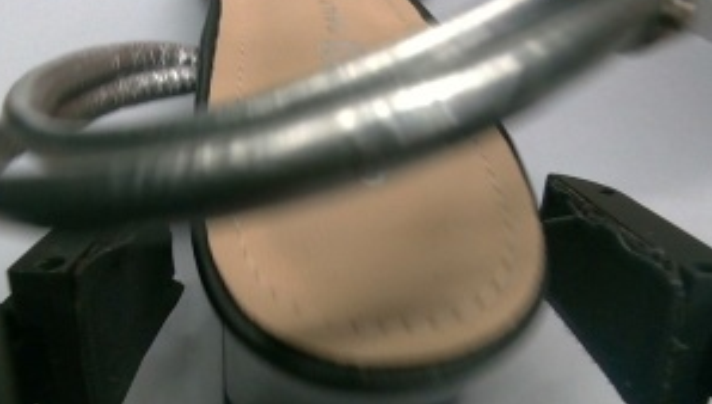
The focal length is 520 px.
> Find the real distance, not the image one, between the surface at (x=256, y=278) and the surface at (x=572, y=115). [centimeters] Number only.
12.7
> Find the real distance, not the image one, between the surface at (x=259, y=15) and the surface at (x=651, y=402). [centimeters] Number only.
10.7
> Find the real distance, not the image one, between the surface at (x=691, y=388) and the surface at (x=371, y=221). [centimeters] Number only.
5.0
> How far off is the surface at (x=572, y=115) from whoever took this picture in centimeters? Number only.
16.2
